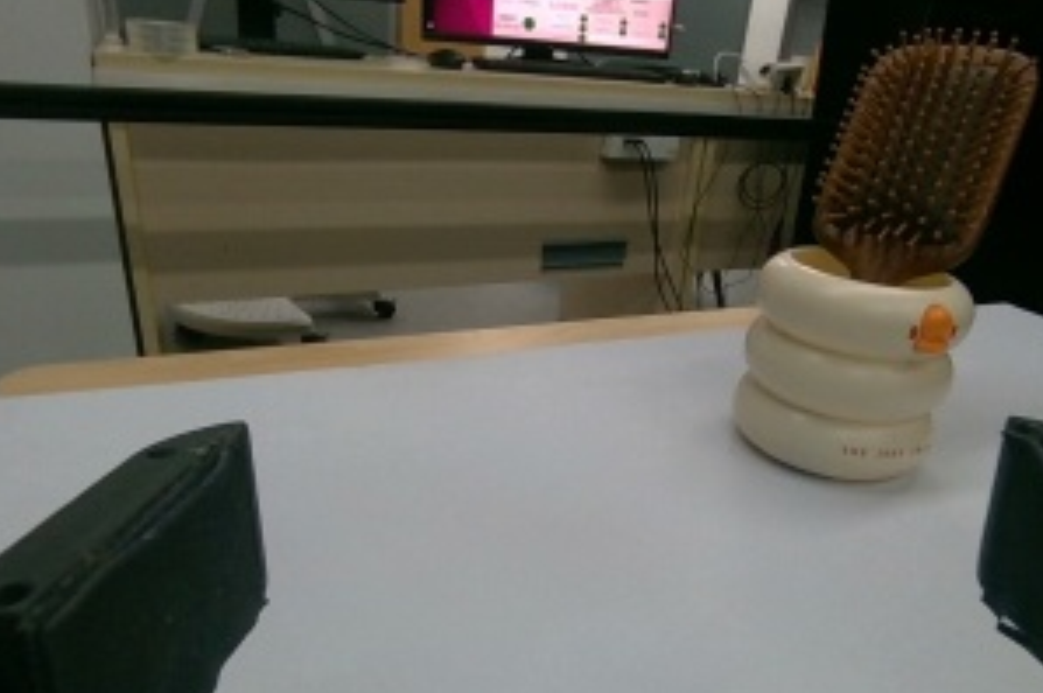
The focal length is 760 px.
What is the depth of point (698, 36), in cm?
268.8
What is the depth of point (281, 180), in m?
1.37
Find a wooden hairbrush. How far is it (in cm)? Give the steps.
Position in the image: (943, 92)
Edges: (843, 126), (1000, 185)
Size in pixels = √((1000 - 843)² + (185 - 126)²) = 168 px
Actual size ≈ 8.1 cm
Depth = focal length · actual size / size in pixels = 760 · 8.1 / 168 = 36.6 cm
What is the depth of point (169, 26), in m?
1.19
